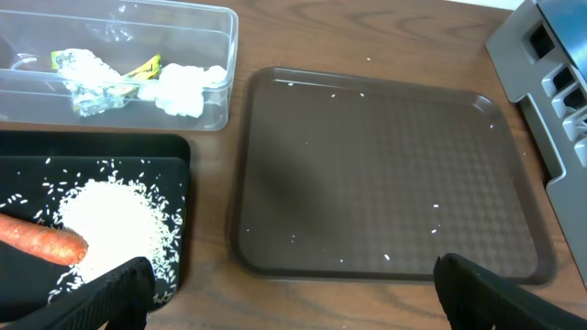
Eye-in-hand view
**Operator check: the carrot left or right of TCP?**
left

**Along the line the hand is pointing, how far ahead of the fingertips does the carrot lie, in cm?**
15.4 centimetres

